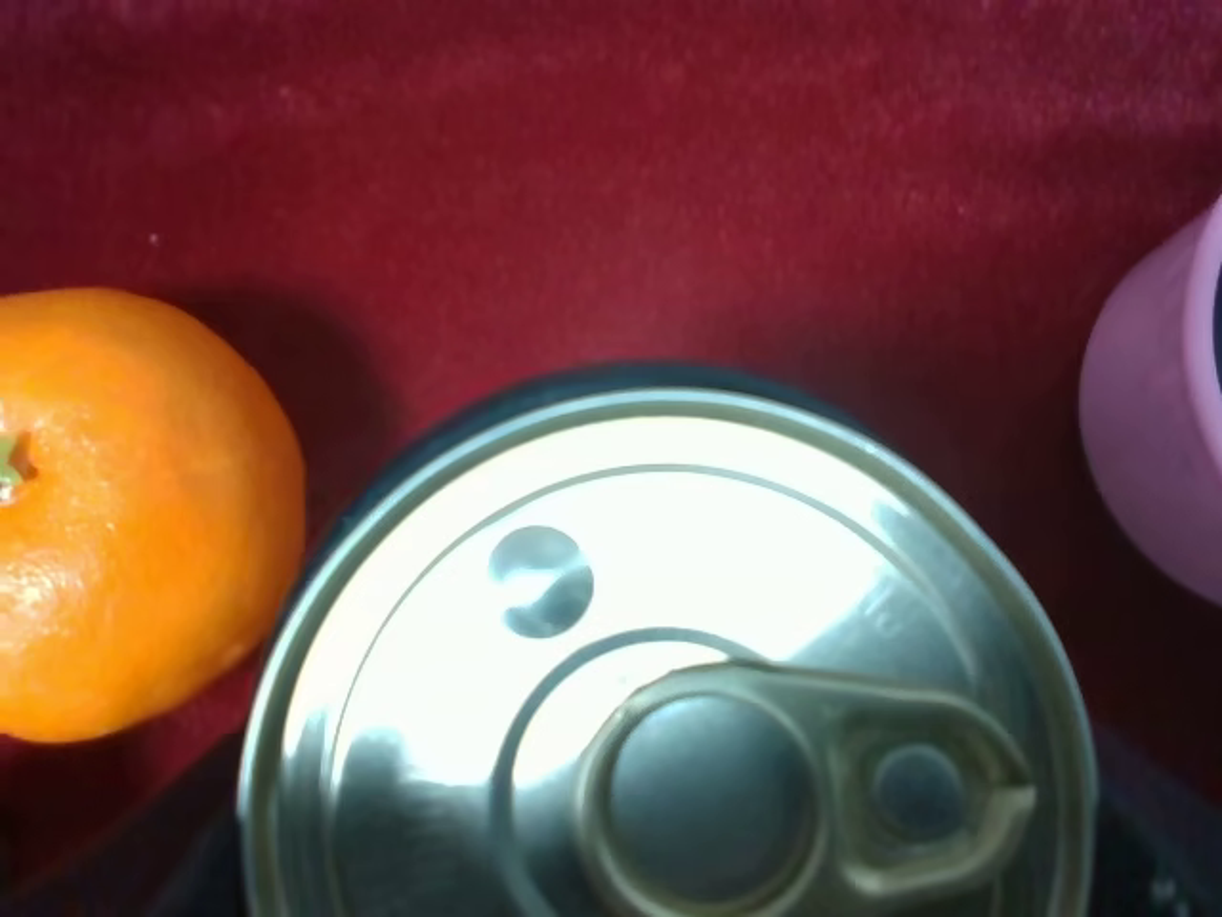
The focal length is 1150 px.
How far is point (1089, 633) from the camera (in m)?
0.223
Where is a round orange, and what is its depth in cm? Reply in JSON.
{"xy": [115, 516], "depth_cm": 17.3}
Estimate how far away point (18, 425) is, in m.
0.172
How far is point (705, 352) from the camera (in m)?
0.230
